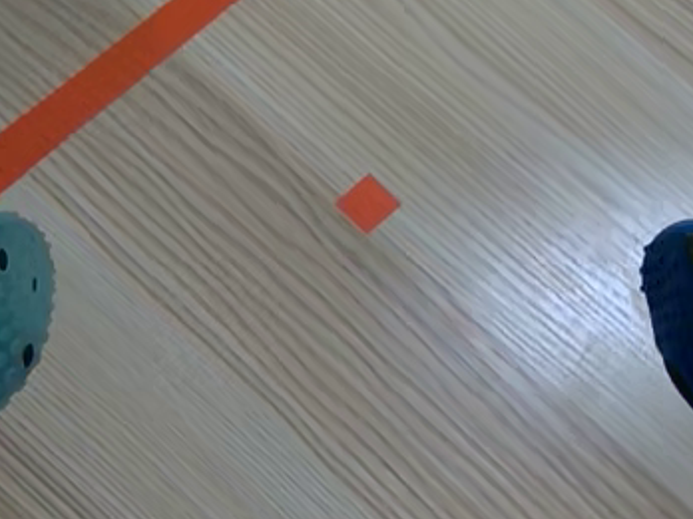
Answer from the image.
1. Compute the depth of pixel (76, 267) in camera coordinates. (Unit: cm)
31.5 cm
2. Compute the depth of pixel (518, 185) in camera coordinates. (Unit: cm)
33.3 cm
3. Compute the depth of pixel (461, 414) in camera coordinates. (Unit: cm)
30.4 cm
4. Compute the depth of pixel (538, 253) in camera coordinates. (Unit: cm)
32.5 cm
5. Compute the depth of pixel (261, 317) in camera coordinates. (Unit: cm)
31.2 cm
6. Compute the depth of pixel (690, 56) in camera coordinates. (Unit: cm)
35.7 cm
